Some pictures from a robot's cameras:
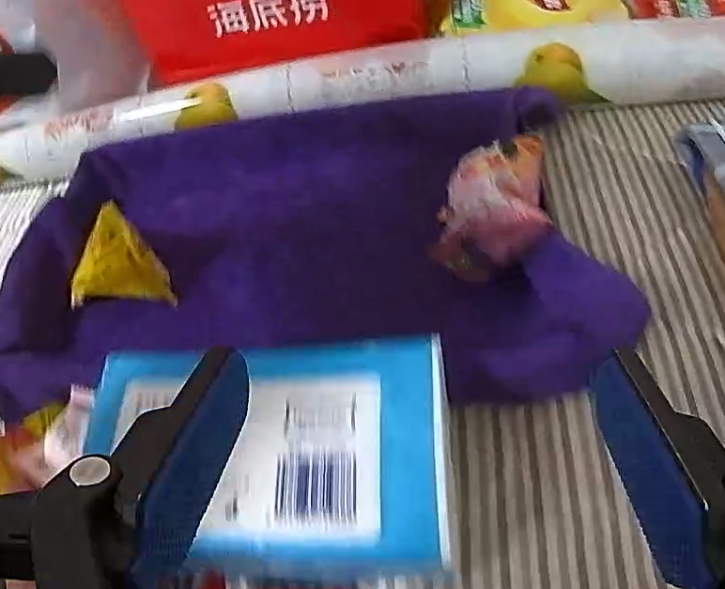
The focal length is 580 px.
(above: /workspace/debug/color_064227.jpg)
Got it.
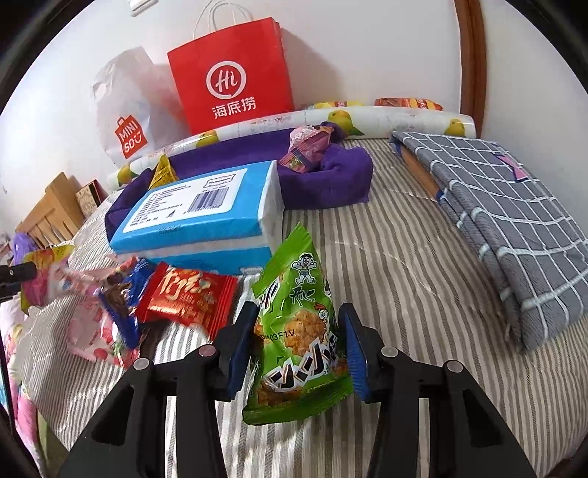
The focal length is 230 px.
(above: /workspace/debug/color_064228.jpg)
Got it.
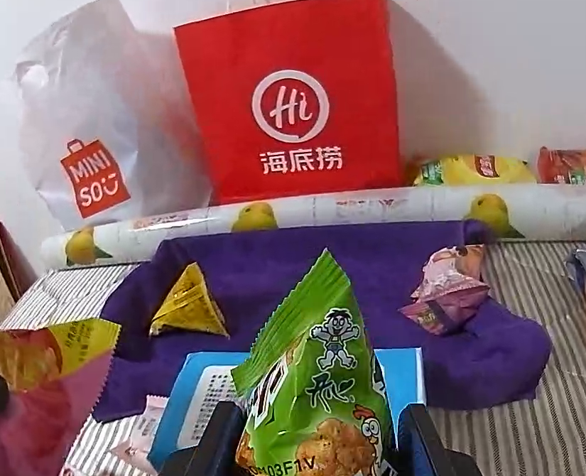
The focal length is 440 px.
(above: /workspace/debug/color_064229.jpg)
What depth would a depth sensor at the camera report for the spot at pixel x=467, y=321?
roughly 31.5 cm
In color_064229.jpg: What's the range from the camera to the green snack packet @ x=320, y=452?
roughly 7.9 cm
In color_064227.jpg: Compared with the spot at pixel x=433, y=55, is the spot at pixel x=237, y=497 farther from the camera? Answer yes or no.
no
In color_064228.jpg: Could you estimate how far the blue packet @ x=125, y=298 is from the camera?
roughly 13.5 cm
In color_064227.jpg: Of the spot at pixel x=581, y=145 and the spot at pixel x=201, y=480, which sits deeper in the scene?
the spot at pixel x=581, y=145
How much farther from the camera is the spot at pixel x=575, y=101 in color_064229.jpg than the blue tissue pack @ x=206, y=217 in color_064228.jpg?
34.5 cm
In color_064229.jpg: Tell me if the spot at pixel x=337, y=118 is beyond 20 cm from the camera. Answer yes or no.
yes
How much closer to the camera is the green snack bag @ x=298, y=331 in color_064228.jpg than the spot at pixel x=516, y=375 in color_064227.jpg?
15.6 cm
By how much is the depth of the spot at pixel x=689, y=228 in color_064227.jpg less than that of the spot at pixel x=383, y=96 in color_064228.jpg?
13.3 cm
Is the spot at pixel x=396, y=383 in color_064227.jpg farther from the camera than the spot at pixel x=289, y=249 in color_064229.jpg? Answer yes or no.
no
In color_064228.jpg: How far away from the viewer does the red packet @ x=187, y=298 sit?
roughly 13.8 cm
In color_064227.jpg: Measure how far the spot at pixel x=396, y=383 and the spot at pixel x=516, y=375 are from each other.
roughly 5.6 cm
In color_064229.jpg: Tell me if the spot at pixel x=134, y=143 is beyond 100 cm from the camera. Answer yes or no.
no
